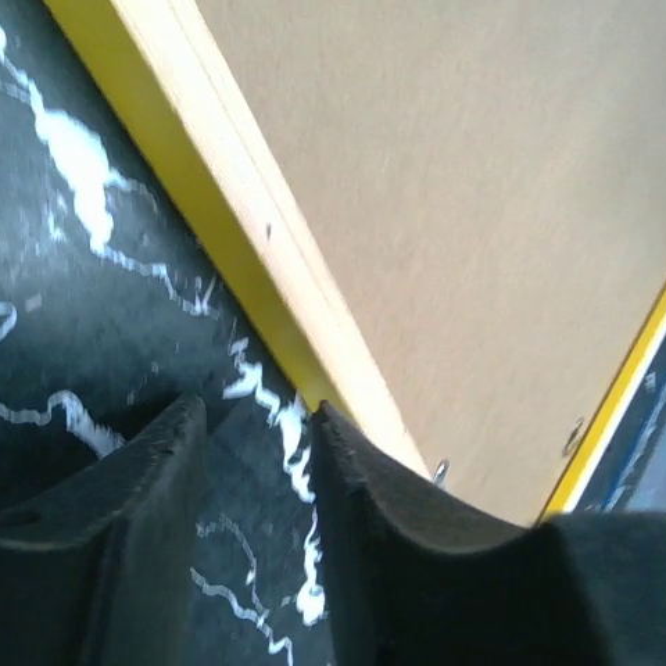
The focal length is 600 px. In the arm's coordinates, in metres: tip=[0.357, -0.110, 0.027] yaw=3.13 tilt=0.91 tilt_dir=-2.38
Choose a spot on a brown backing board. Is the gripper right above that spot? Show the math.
Brown backing board: pixel (479, 124)
Going straight down, the gripper lands at: (223, 396)
Gap right in the image: about 0.099 m
Gap up in the image: about 0.070 m
Image right, in the arm's axes = (cos(yaw), sin(yaw)) = (cos(3.13), sin(3.13)) = (-1.000, 0.012)
Image up, in the arm's axes = (-sin(yaw), cos(yaw)) = (-0.012, -1.000)
Move = gap right * image right + gap up * image up = 0.099 * (-1.000, 0.012) + 0.070 * (-0.012, -1.000) = (-0.100, -0.069) m
Target = tip + move = (0.357, -0.110) + (-0.100, -0.069) = (0.257, -0.179) m
Distance to move = sqrt((-0.100)^2 + (-0.069)^2) = 0.121 m
Lined up (within 0.02 m)? 0.121 >= 0.02, so no
